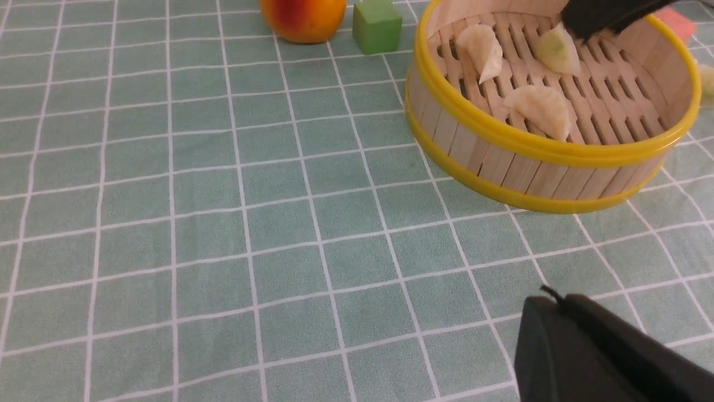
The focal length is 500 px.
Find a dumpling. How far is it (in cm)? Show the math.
Pixel: (477, 39)
Edge pixels: (470, 58), (498, 42)
Apparent span = sqrt((498 - 470)^2 + (58 - 42)^2) = 32 px
Real span: about 2.6 cm
Depth = focal length * real span / apparent span = 500 * 2.6 / 32 = 40.6 cm
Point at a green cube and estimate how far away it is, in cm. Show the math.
Pixel: (375, 17)
Edge pixels: (352, 27), (401, 27)
Apparent span = 401 - 352 = 49 px
Real span: about 4.6 cm
Depth = focal length * real span / apparent span = 500 * 4.6 / 49 = 46.9 cm
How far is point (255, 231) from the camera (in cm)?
34.7
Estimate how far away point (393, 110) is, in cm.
43.0
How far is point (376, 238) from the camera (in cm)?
34.9
